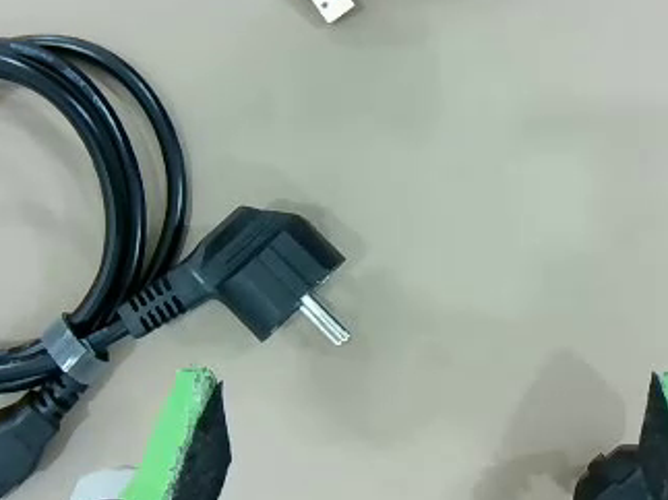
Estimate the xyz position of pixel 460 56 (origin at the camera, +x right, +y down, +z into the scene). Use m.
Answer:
(0.045, -0.070, 0.263)

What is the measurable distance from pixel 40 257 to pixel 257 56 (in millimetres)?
103

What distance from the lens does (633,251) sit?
265mm

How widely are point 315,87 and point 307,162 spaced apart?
26mm

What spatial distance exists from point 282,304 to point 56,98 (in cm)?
10.1

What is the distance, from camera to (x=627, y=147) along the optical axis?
26.7 cm

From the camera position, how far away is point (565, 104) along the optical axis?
265 millimetres

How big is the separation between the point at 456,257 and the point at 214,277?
8.6cm

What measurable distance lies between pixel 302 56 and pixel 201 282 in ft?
0.291

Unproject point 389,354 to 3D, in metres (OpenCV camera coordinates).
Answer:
(0.019, 0.036, 0.257)

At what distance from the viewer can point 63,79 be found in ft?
0.776

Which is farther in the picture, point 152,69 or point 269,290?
point 152,69

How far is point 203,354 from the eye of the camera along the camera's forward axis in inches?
9.93

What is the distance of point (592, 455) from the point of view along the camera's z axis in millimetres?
260

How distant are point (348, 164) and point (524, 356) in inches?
3.61

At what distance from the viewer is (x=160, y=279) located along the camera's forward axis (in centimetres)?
23.0

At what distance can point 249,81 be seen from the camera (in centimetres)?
25.8

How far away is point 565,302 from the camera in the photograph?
10.31 inches

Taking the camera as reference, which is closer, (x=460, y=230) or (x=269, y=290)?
(x=269, y=290)

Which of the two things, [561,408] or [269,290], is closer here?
[269,290]

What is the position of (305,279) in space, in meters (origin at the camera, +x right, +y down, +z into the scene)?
(-0.009, 0.009, 0.223)
